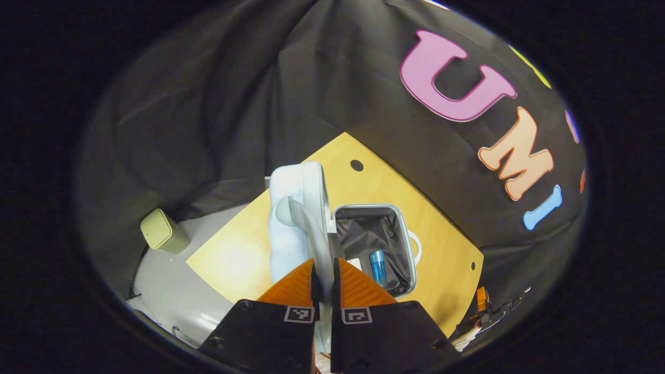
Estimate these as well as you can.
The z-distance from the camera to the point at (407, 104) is 46.2 cm.
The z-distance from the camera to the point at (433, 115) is 43.0 cm.
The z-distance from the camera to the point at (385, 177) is 66.5 cm.
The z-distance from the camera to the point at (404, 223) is 45.8 cm.
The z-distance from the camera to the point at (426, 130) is 49.2 cm.
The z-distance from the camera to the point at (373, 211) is 48.0 cm.
